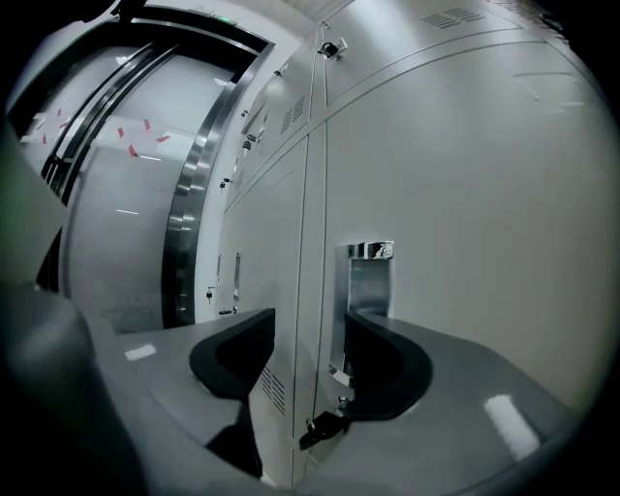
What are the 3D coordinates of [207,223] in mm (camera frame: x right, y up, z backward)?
(-475, 101, -590)

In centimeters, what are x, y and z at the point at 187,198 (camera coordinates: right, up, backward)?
(-60.7, 23.2, -57.6)

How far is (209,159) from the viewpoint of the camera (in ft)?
2.024

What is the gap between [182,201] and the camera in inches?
22.65

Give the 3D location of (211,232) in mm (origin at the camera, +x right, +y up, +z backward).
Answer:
(-456, 56, -597)

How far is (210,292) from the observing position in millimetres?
552

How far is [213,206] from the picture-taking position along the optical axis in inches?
24.00

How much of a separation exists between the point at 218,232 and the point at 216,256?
0.112 metres

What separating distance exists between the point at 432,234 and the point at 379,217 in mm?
35

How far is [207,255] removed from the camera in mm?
579

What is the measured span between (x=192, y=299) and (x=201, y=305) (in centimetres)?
5.2

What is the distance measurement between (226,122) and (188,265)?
33.13 inches

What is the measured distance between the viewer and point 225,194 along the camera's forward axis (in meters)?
0.630

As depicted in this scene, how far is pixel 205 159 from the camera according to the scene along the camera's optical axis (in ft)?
1.995

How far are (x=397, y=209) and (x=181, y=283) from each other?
31.70 inches

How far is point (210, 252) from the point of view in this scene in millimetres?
587

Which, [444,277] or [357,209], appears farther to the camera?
[357,209]

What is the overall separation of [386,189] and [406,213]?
0.022 meters

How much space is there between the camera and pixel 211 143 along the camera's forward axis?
2.037 feet
